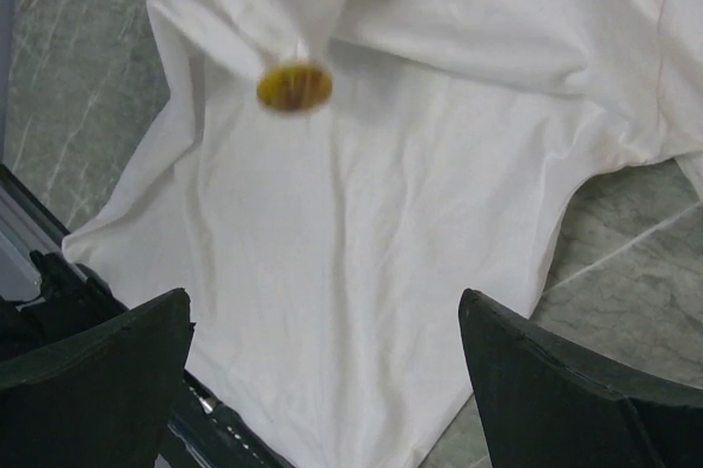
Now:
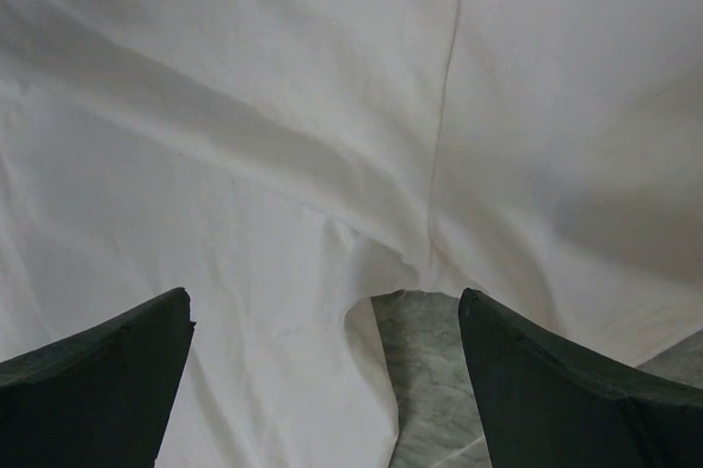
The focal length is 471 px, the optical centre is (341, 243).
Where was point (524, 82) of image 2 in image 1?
out of view
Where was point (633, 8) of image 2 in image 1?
out of view
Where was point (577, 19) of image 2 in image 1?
out of view
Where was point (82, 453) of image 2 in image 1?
on the gripper
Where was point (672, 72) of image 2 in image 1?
out of view
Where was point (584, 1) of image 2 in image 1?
out of view
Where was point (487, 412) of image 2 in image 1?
on the gripper
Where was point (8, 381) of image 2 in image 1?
on the gripper
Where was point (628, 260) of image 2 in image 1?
out of view
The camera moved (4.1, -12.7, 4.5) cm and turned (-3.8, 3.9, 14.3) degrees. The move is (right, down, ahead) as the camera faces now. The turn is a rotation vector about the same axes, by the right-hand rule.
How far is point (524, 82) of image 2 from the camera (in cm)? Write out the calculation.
In image 1: out of view, so can't triangulate
Depth by eye ~ 17.0 cm
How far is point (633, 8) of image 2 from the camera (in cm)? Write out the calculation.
In image 1: out of view, so can't triangulate
Depth by eye ~ 15.0 cm
